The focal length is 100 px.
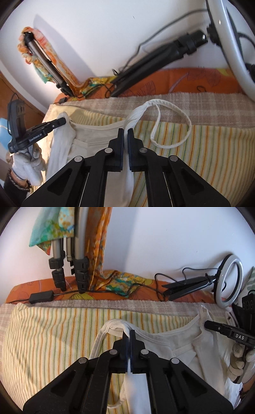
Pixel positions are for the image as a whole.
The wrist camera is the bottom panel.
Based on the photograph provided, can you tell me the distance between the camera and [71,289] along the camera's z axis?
0.586 feet

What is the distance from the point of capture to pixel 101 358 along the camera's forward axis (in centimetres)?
6.7

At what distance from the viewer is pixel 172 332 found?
6.10 inches

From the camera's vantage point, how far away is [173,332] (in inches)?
6.03

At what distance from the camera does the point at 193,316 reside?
7.84 inches

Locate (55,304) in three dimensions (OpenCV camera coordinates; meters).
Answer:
(-0.133, -0.005, 0.143)

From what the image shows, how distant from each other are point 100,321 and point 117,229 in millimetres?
168

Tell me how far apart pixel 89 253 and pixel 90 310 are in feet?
0.310

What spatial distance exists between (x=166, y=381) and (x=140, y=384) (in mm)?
64

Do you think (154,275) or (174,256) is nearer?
(174,256)

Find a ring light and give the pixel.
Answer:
[229, 285]

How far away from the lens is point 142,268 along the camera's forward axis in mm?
223

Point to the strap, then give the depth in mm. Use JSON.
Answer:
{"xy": [98, 344], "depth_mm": 122}

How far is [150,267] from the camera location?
223 millimetres

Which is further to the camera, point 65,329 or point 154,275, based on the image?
point 154,275

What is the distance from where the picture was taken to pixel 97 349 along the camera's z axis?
11.7cm

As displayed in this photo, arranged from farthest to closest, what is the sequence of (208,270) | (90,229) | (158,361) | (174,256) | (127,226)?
1. (208,270)
2. (174,256)
3. (127,226)
4. (90,229)
5. (158,361)

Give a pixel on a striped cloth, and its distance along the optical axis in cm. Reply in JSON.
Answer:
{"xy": [47, 337], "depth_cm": 10.6}

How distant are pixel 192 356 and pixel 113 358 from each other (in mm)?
146

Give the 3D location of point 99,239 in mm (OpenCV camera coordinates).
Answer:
(-42, -101, 116)
